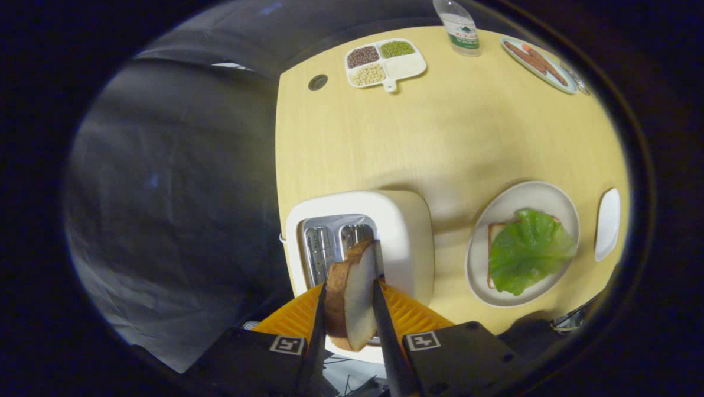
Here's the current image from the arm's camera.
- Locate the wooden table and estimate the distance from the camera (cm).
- (x=442, y=139), 27.3 centimeters
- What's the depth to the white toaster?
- approximately 13.6 centimeters
